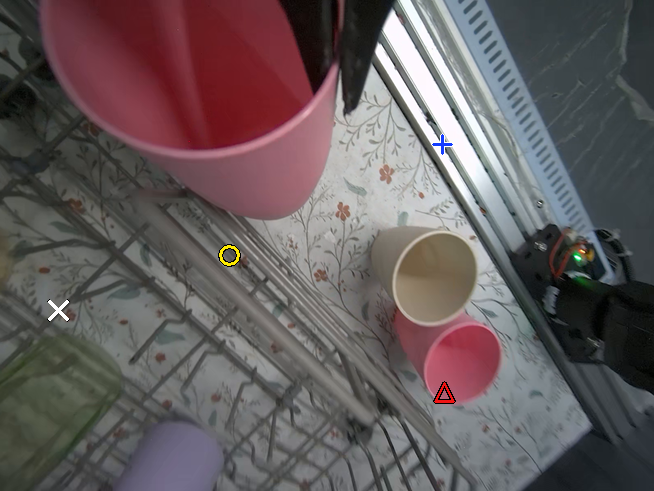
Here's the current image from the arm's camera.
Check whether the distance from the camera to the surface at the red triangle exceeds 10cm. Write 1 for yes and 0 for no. 1
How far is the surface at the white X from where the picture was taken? Relative to the camera, the surface at the white X sits at a depth of 27.2cm.
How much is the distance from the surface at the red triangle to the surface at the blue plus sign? distance from the surface at the red triangle to the surface at the blue plus sign is roughly 25.3cm
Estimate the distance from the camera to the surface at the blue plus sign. The surface at the blue plus sign sits 32.2cm from the camera.
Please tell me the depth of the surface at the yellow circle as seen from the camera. The image puts the surface at the yellow circle at a depth of 30.0cm.
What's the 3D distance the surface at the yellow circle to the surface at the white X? distance from the surface at the yellow circle to the surface at the white X is roughly 16.4cm
